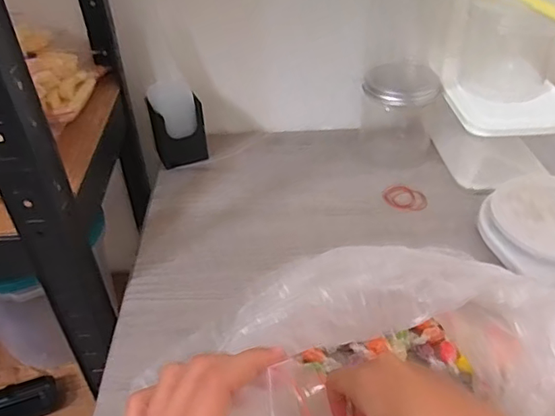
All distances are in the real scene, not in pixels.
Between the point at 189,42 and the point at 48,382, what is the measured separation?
49.7 cm

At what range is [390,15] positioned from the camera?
615mm

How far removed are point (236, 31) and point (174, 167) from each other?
0.191 metres

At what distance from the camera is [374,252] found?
34.9 centimetres

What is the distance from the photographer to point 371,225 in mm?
555

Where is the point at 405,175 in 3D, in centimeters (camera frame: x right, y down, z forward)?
(15.7, -4.0, 62.5)

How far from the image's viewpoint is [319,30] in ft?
2.146

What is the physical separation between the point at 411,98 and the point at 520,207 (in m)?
0.172

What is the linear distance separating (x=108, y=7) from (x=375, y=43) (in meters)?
0.329

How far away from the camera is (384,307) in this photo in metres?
0.302

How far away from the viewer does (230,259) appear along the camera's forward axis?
1.697ft

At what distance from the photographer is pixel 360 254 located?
348 mm

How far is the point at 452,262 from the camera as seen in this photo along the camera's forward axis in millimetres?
341

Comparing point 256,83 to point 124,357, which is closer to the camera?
point 124,357

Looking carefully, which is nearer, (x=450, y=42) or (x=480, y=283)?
(x=480, y=283)

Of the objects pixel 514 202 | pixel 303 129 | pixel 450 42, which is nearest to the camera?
pixel 514 202

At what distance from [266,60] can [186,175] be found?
0.186m

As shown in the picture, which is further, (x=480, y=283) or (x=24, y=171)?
(x=24, y=171)

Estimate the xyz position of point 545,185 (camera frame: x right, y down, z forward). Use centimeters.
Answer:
(28.4, -2.4, 54.0)

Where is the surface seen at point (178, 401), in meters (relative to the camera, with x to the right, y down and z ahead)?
(-0.044, 0.087, 0.228)

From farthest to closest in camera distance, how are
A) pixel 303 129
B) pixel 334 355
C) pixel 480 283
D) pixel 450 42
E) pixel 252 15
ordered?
pixel 303 129 > pixel 252 15 > pixel 450 42 > pixel 334 355 > pixel 480 283

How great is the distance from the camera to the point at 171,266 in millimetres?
511
